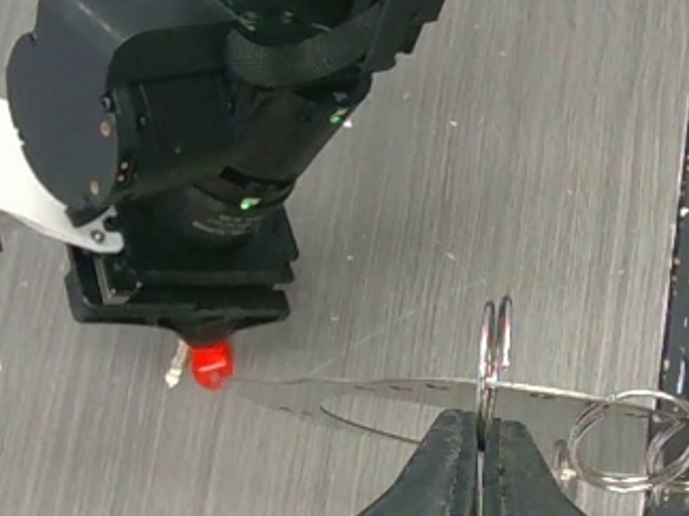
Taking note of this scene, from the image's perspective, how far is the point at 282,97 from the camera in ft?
1.077

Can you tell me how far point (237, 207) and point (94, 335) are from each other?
0.660 feet

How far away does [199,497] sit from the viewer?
497 mm

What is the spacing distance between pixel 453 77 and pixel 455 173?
0.059 m

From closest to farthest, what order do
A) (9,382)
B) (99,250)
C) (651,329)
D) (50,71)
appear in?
(50,71)
(99,250)
(651,329)
(9,382)

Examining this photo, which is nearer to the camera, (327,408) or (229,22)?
(229,22)

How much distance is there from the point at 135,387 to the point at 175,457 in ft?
0.156

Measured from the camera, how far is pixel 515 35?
0.525 m

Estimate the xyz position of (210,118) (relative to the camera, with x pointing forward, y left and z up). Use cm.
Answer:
(31.3, 4.2, 4.5)

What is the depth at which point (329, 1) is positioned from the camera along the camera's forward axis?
0.311 meters

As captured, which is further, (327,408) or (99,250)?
(327,408)

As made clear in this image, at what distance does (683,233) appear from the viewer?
462 mm

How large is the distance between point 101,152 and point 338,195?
0.794ft

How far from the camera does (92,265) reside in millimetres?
395

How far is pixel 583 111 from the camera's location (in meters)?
0.499

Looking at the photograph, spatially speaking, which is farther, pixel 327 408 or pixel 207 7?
pixel 327 408

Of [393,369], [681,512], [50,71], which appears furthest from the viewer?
[393,369]

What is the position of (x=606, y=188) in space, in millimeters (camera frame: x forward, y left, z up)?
(482, -141, 37)

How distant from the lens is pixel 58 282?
0.562m

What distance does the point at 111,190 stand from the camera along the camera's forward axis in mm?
300

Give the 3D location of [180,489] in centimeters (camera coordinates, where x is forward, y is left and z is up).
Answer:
(50.2, 8.5, -12.4)

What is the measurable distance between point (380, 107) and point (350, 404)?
17.0 centimetres

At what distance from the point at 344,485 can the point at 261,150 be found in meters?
0.205
